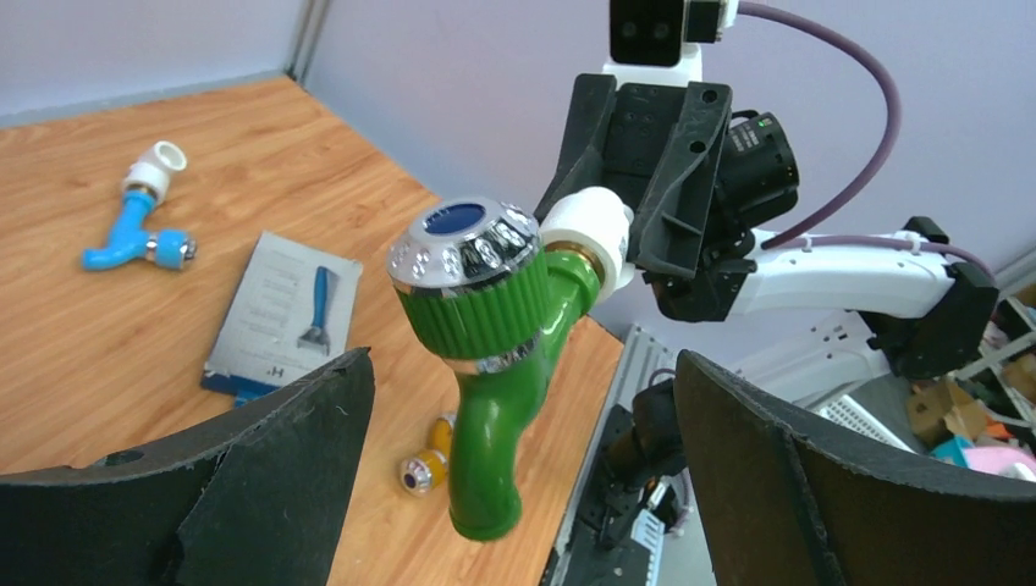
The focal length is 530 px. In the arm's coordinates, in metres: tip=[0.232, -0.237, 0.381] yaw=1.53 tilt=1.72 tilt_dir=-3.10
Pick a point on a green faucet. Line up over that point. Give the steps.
Green faucet: pixel (497, 289)
Spot straight below the gripper: (522, 359)
Error right in the picture ≈ -0.023 m
Error up in the picture ≈ -0.012 m (measured in the arm's xy plane; from this camera angle, the point appears above the landing spot)
Picture right, in the arm's axes = (cos(yaw), sin(yaw)) = (cos(1.53), sin(1.53)) = (0.041, 0.999)
Picture up, in the arm's axes = (-sin(yaw), cos(yaw)) = (-0.999, 0.041)
Move = error right × picture right + error up × picture up = -0.023 × (0.041, 0.999) + (-0.012) × (-0.999, 0.041) = (0.011, -0.023) m
Target = tip + move = (0.232, -0.237) + (0.011, -0.023) = (0.243, -0.260) m
Distance to move = √(0.011² + (-0.023)²) = 0.025 m
Lined up already (within 0.02 m)? 0.025 ≥ 0.02, so no
